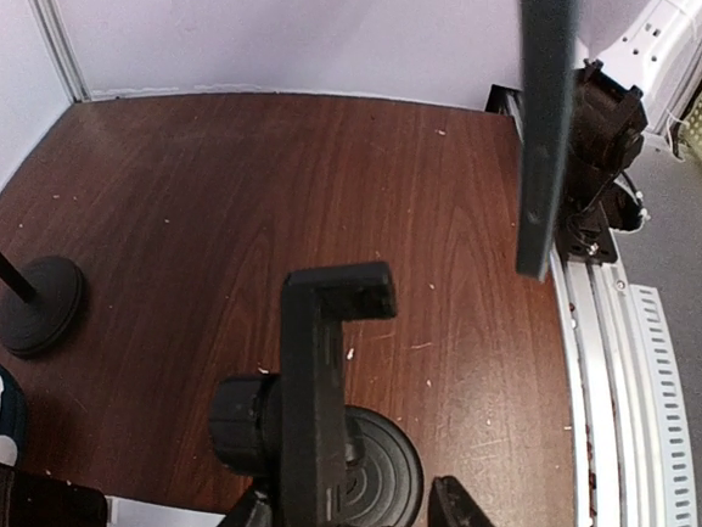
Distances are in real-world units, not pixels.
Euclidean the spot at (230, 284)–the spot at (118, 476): 18.8 centimeters
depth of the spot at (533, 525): 23.0 centimeters
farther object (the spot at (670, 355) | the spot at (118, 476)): the spot at (670, 355)
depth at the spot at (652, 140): 51.2 centimeters
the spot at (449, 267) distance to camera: 36.2 centimeters
